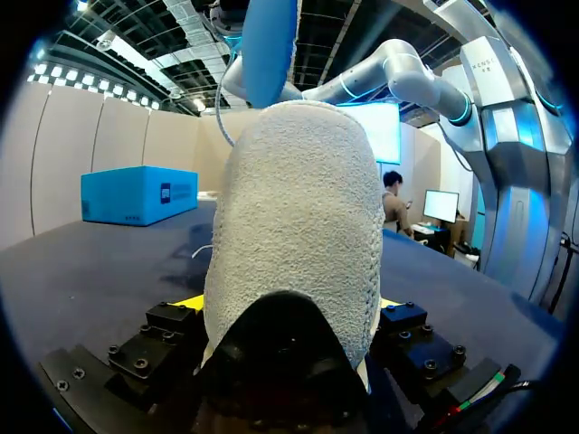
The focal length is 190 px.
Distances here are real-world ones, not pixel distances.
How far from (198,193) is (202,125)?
1.279m

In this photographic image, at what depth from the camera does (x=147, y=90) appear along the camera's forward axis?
3.433m

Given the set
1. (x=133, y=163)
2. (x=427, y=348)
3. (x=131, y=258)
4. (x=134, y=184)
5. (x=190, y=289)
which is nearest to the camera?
(x=427, y=348)

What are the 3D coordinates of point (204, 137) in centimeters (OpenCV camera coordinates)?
(-121.0, -120.8, 238.7)

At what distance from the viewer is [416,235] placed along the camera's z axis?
1792 mm

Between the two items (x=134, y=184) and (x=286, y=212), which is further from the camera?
(x=134, y=184)

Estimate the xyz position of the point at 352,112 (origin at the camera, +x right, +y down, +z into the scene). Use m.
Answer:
(0.673, -1.138, 1.685)

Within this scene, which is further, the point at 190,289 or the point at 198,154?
the point at 198,154

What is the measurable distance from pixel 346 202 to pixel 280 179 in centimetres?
2.3

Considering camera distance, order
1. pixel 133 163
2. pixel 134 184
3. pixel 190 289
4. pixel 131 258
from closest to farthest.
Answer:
pixel 190 289 < pixel 131 258 < pixel 134 184 < pixel 133 163

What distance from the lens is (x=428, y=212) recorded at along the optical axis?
210.3 centimetres

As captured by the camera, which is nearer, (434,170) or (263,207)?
(263,207)

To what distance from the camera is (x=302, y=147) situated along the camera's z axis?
0.208ft

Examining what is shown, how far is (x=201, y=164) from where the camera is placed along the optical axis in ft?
8.057

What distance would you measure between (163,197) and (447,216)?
2.671 m

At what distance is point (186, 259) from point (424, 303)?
0.287 m

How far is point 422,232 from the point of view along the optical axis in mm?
1727

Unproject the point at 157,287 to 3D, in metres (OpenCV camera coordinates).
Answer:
(-0.129, 0.065, 0.151)

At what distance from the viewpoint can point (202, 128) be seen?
93.04 inches

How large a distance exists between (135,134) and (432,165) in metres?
4.057

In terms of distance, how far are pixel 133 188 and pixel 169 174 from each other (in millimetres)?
137

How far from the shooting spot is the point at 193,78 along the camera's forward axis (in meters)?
3.728

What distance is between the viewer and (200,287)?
167mm
